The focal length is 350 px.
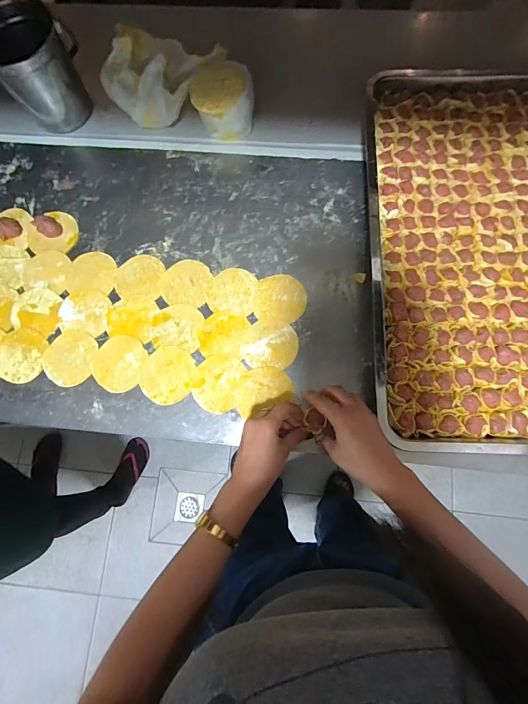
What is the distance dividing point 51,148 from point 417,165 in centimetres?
61.6

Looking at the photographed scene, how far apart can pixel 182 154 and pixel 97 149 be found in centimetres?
15.0

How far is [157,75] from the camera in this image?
1.807 feet

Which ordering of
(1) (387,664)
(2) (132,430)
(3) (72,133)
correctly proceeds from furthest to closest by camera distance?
(3) (72,133) > (2) (132,430) > (1) (387,664)

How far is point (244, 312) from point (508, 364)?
37.1 centimetres

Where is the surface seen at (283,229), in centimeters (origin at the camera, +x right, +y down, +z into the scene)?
(3.1, -19.8, 56.0)

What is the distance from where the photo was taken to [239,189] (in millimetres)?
578

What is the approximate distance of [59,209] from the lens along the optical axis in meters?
0.58

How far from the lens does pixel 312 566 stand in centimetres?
37.1

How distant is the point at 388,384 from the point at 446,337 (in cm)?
10.6

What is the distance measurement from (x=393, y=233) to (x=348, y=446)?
0.32 meters

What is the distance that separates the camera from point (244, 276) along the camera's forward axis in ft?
1.79

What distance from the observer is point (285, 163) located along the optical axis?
586mm

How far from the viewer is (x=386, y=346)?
47.7 cm

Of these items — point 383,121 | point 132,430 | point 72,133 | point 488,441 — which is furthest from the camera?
point 72,133

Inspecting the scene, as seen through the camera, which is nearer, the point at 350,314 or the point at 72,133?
the point at 350,314

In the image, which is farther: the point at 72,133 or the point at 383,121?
the point at 72,133

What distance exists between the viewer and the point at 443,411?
45.3 cm

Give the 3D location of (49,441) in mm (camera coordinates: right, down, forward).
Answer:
(-789, 328, 1271)

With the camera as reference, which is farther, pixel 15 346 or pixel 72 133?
pixel 72 133

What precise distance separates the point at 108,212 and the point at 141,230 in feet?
0.21

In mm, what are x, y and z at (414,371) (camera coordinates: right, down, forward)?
(201, 26, 464)

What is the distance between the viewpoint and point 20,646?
1167mm
